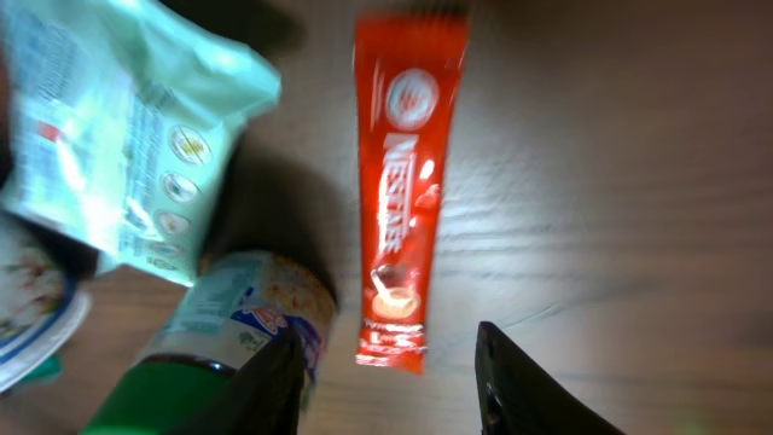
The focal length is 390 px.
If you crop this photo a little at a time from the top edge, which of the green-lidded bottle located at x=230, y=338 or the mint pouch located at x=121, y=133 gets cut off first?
the mint pouch
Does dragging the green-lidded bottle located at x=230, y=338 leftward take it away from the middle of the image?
yes
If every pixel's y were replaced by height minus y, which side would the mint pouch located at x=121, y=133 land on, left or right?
left
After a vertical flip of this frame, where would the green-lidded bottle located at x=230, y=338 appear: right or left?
left
